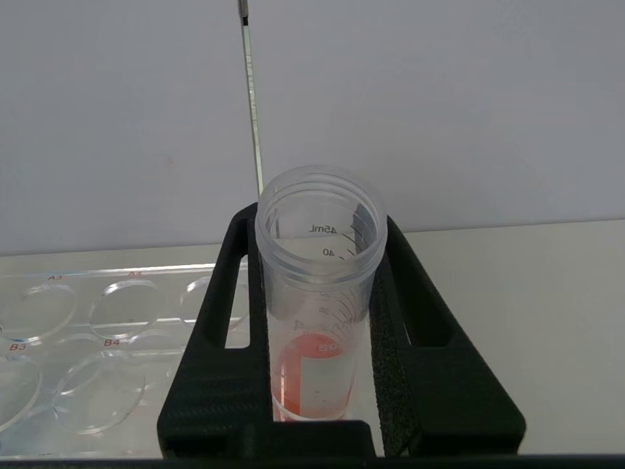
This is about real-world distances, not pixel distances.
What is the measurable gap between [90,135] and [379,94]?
173 millimetres

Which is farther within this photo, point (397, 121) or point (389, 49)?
point (397, 121)

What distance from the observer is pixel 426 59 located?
0.230 m

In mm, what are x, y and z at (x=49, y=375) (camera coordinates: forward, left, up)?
(224, 148, -79)

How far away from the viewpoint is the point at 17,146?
0.245 metres

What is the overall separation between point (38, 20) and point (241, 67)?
0.104 m

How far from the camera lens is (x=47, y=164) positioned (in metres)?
0.254

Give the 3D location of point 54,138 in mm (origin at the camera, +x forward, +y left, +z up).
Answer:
(243, 158, 59)

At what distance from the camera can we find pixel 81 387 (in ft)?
0.711

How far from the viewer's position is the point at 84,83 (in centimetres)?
22.2

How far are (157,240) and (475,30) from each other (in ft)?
0.782

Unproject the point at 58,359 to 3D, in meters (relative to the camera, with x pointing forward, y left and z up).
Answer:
(0.231, 0.147, -0.073)

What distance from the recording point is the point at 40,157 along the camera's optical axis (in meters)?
0.251

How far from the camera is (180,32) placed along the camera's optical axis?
0.208 m

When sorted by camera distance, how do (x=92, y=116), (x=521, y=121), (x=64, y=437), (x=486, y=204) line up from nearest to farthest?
(x=64, y=437) → (x=92, y=116) → (x=521, y=121) → (x=486, y=204)

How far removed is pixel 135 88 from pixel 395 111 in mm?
149

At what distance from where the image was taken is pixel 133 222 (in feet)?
0.947

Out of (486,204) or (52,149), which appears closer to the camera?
(52,149)

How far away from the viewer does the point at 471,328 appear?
259 millimetres

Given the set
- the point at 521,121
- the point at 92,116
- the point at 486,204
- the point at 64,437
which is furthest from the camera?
the point at 486,204

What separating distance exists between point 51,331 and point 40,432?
2.64 inches

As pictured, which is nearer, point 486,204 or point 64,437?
point 64,437

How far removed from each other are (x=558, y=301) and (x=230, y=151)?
0.225 m
